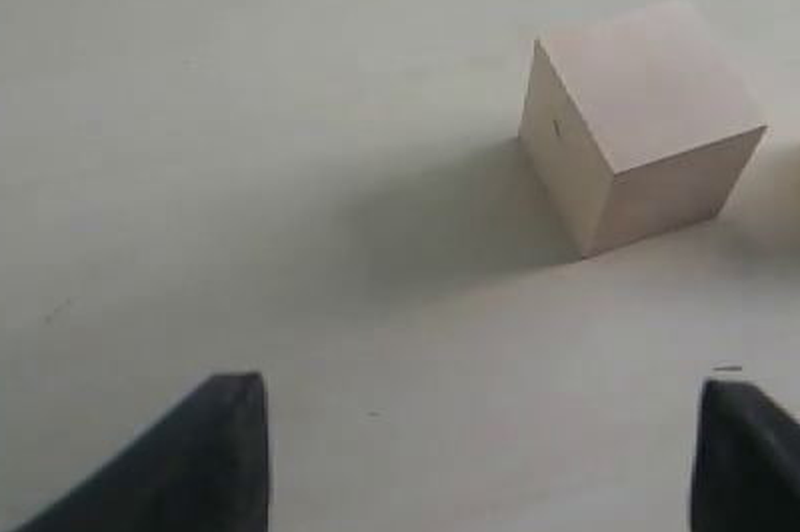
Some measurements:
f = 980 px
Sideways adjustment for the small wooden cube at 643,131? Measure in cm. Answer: right 6.8 cm
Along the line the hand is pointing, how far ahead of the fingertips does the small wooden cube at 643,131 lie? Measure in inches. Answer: 12.1 in
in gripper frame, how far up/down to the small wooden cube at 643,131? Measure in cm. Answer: down 5.4 cm
